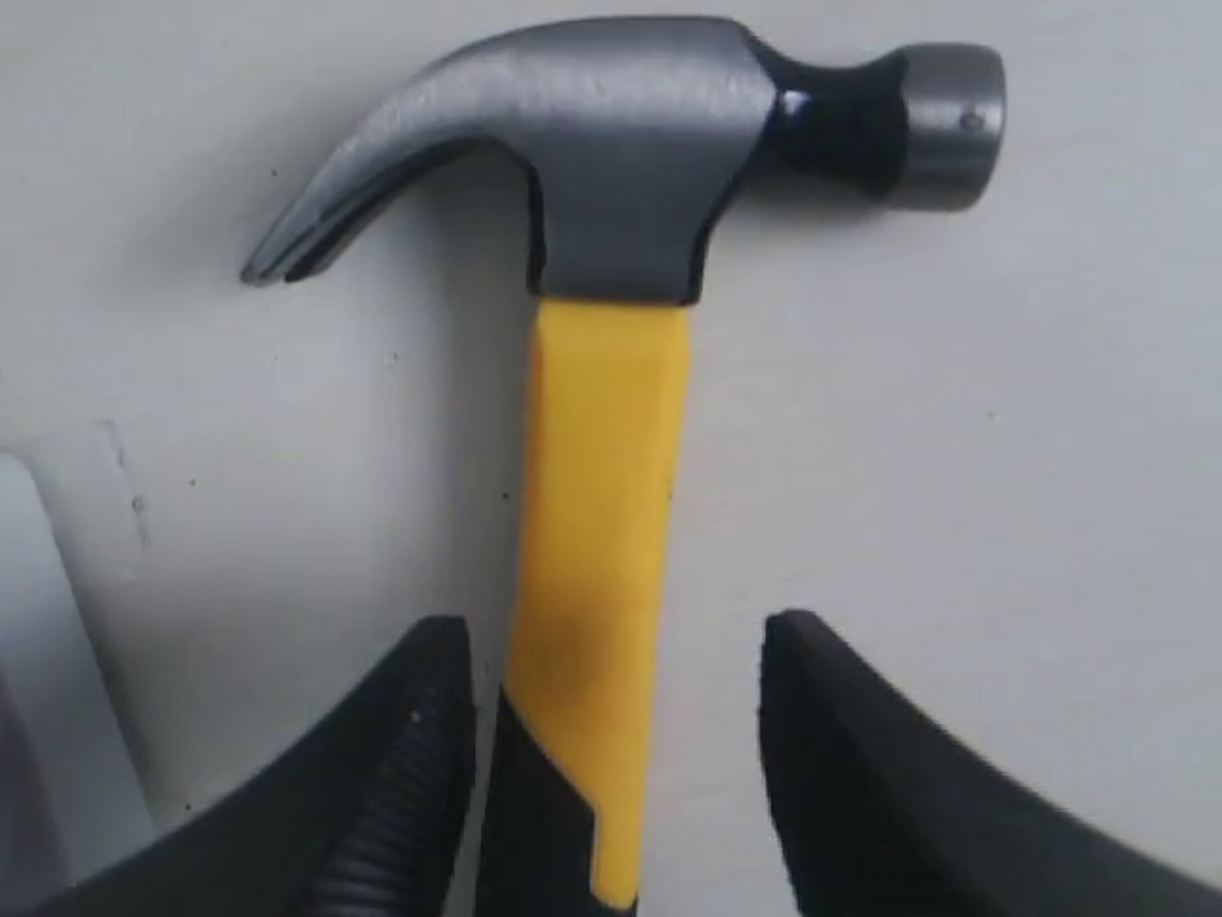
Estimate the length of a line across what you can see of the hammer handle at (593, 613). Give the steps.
Actual size ≈ 2.3 cm
Edges: (516, 606), (657, 619)
Apparent size = √((657 − 516)² + (619 − 606)²) = 142 px
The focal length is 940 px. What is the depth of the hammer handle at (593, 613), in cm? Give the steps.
Depth = focal length × actual size / apparent size = 940 × 2.3 / 142 = 15.2 cm
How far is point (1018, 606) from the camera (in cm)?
16.3
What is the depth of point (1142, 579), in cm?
16.1
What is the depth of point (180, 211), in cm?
15.9
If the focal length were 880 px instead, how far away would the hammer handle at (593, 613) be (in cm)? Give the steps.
Depth = focal length × actual size / apparent size = 880 × 2.3 / 142 = 14.3 cm
